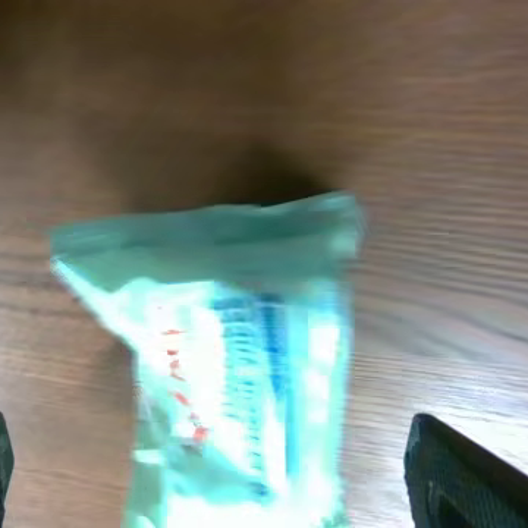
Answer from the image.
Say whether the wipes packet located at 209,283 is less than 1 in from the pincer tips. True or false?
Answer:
False
